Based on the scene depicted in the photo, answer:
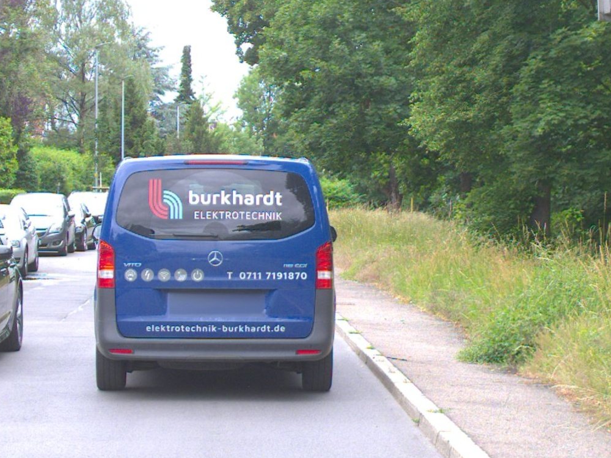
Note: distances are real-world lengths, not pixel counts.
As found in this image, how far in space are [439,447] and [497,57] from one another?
84.0ft

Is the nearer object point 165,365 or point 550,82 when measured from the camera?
point 165,365

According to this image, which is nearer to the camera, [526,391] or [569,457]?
[569,457]

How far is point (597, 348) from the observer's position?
1632cm

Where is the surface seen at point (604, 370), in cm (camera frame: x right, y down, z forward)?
(212, 99, 1488)

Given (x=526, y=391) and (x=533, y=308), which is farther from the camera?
(x=533, y=308)

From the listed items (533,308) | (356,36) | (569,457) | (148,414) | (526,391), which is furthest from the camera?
(356,36)

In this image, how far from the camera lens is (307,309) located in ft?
50.0

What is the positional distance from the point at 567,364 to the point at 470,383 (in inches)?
34.0

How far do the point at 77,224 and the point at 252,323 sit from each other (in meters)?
38.9

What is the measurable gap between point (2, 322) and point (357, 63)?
121 ft

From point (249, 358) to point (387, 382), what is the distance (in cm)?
279

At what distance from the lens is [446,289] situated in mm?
28391

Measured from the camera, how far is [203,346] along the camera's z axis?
15.2 m

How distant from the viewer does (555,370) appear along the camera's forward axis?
1663 centimetres

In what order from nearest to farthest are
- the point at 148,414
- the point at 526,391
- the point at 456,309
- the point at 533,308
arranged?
the point at 148,414, the point at 526,391, the point at 533,308, the point at 456,309

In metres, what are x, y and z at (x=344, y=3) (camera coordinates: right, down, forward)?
(1.01, -5.81, 54.39)

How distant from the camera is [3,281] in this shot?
1849 centimetres

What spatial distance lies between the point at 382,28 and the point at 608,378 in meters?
41.3

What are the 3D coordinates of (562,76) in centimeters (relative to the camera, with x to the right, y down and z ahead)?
(440, -260, 3598)

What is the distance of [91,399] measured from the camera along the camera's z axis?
51.5ft

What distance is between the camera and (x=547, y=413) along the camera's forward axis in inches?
584

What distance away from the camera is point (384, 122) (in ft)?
178
